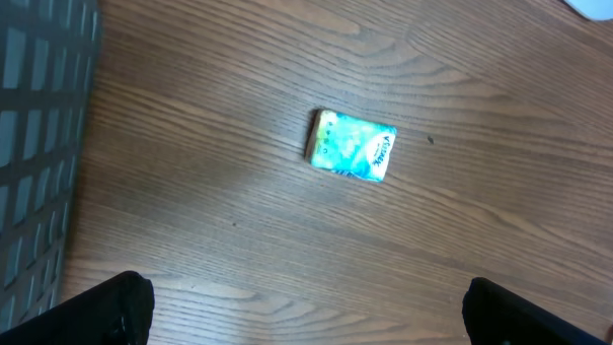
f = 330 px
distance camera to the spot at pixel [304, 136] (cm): 32.0
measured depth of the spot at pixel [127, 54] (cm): 27.9
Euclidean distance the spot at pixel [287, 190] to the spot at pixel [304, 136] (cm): 5.5
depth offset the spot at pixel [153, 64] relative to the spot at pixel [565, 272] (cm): -13.1
